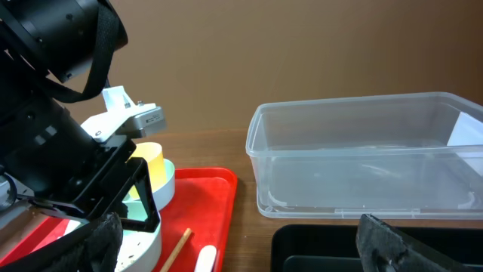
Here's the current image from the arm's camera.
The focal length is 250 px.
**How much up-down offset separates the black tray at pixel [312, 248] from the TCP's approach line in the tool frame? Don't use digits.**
Down by six inches

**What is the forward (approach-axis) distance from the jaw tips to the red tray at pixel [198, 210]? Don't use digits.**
Nine inches

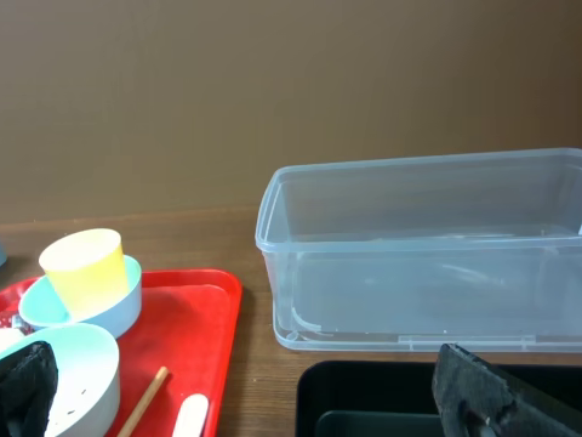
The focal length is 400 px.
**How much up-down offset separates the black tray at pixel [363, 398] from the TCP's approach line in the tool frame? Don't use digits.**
Down by six inches

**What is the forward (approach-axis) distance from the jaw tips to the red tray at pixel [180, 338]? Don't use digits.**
Nine inches

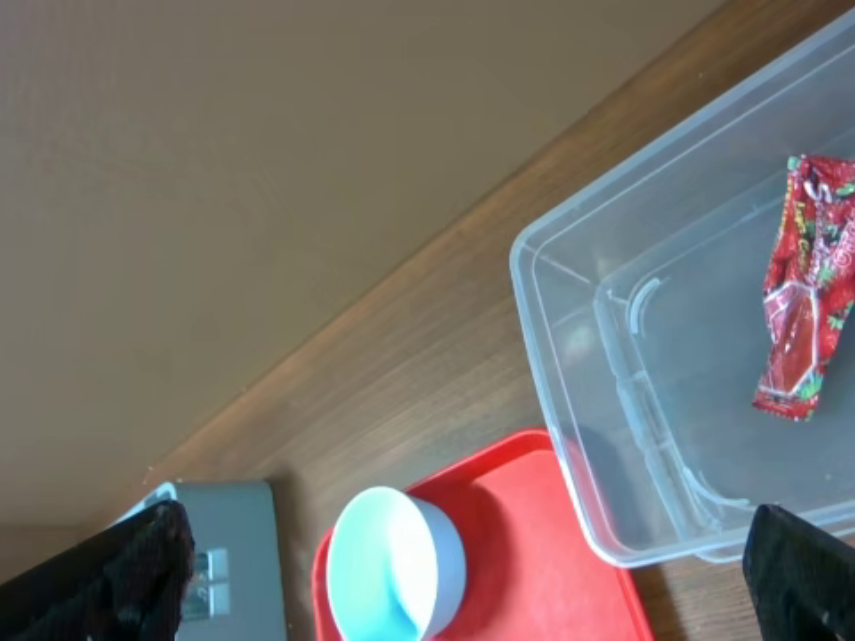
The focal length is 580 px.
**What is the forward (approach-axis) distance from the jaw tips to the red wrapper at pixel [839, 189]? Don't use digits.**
Nine inches

